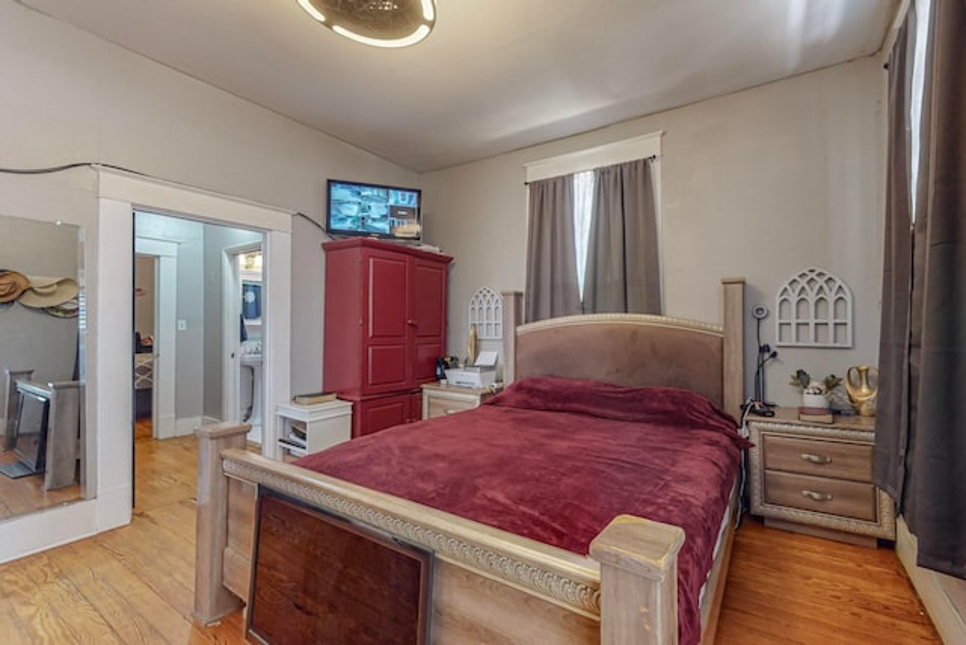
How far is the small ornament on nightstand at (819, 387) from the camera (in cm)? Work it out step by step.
Endpoints: (789, 384), (841, 384)
Physical size ~ 30.4 cm
Size in pixels = 841 - 789 = 52 px
Focal length ~ 440 px
Depth = focal length * physical size / size in pixels = 440 * 30.4 / 52 = 257.2 cm
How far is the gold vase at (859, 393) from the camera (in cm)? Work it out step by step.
Endpoints: (862, 364), (862, 416)
Physical size ~ 29.0 cm
Size in pixels = 416 - 364 = 52 px
Depth = focal length * physical size / size in pixels = 440 * 29.0 / 52 = 245.4 cm
